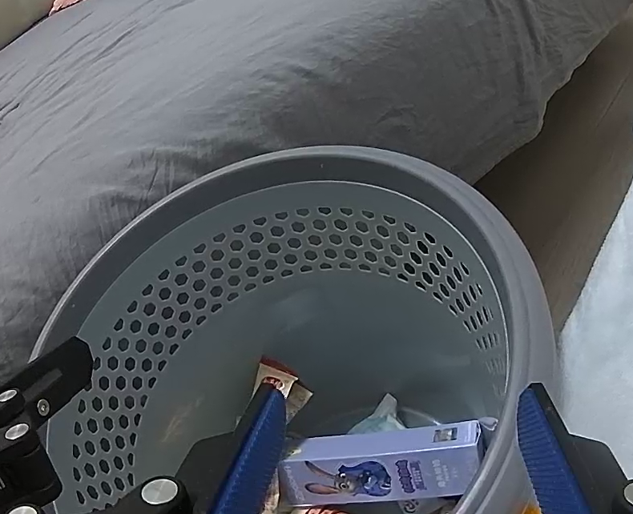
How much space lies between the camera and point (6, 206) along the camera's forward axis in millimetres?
368

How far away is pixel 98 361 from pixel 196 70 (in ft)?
0.879

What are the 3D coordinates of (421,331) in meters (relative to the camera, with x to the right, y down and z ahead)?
(0.070, 0.050, 0.323)

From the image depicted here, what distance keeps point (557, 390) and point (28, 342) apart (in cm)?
33.1

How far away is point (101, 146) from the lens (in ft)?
1.227

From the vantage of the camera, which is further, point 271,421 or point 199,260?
point 199,260

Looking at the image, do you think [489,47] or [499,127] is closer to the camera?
[489,47]

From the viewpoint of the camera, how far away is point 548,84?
25.29 inches

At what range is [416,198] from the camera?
241mm

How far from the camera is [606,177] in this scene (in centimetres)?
82.4

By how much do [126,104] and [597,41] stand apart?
31.63 inches

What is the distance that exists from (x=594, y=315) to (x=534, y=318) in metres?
0.038

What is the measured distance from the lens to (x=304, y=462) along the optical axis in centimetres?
33.4

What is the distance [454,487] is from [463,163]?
15.11 inches

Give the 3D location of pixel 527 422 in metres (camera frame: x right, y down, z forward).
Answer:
(0.048, 0.038, 0.102)

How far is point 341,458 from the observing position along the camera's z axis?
1.061ft

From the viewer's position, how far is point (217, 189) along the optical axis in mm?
295

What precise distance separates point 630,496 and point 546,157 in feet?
3.147

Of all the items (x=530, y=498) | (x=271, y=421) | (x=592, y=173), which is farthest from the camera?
(x=592, y=173)

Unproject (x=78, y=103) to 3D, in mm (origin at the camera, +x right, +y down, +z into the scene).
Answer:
(-262, -165, 473)

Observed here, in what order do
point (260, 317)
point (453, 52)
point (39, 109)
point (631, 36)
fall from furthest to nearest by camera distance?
point (631, 36) > point (39, 109) > point (453, 52) > point (260, 317)

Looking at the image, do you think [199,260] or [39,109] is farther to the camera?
[39,109]

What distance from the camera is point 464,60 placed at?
504 millimetres
